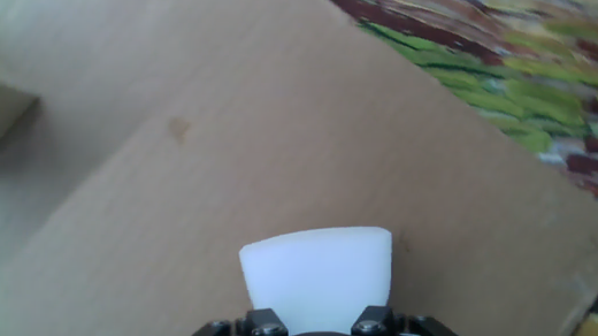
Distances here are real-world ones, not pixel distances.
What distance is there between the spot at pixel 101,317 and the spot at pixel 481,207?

~8.4 inches

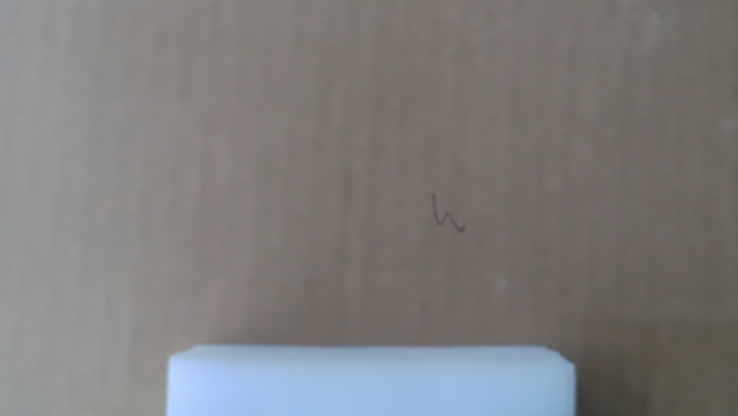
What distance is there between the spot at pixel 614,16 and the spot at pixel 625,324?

~3.5 inches

